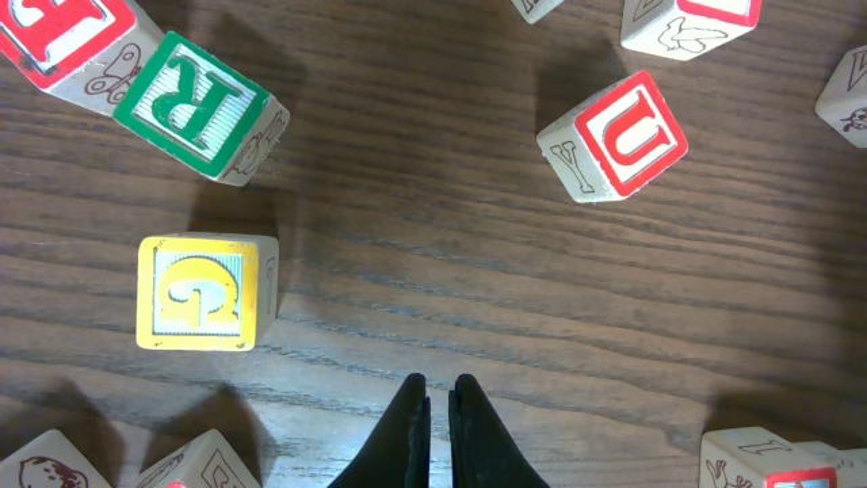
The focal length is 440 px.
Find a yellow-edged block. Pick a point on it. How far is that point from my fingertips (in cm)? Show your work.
Where the fingertips would meet: at (432, 400), depth ≈ 9.5 cm
Yellow-edged block: at (206, 271), depth ≈ 11.6 cm
Ahead = object depth − fingertip depth = 11.6 − 9.5 = 2.1 cm
Right of the fingertips ≈ -6.0 cm
Down from the fingertips ≈ -2.6 cm
Distance = √(ahead² + right² + down²) = √(2.1² + (-6.0)² + (-2.6)²) = 6.9 cm
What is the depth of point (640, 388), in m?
0.17
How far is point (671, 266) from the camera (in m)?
0.17
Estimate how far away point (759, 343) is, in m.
0.18
